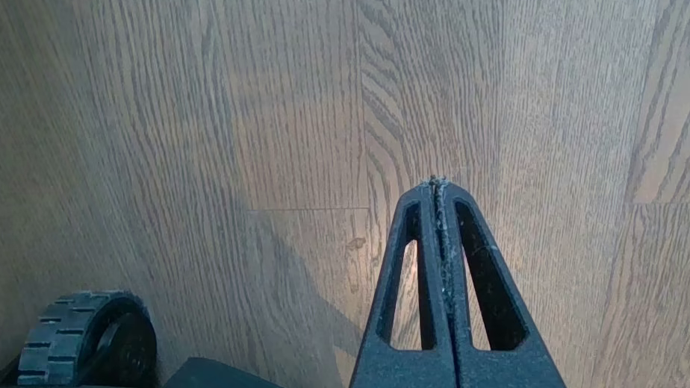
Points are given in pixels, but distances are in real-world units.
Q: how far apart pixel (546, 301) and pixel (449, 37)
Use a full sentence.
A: The distance of pixel (546, 301) from pixel (449, 37) is about 11.2 in.
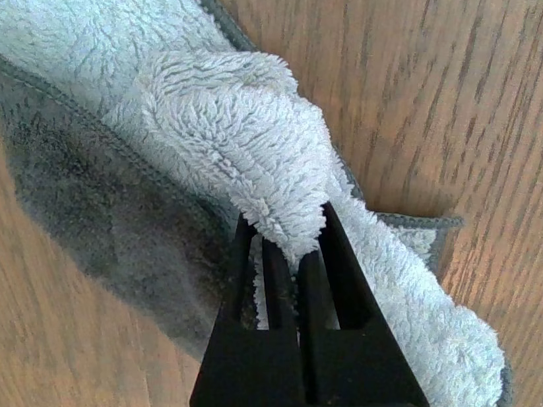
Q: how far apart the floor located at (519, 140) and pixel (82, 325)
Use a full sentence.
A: The distance of the floor located at (519, 140) from pixel (82, 325) is about 6.6 in.
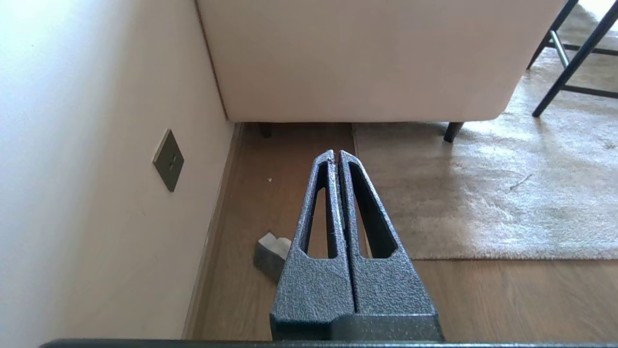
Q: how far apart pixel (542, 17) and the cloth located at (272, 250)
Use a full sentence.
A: The distance of pixel (542, 17) from the cloth located at (272, 250) is about 33.6 in.
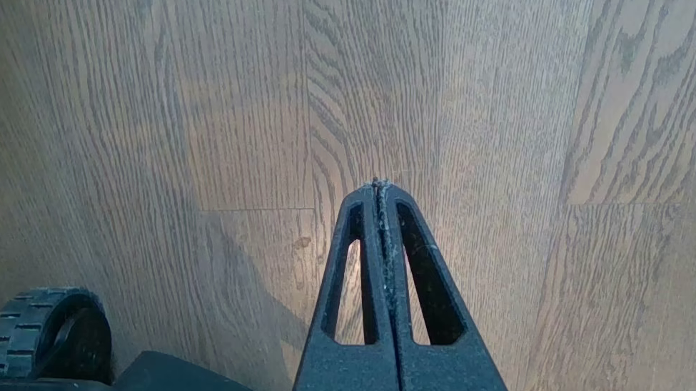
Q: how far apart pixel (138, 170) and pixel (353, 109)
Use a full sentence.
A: The distance of pixel (138, 170) from pixel (353, 109) is about 9.0 in.
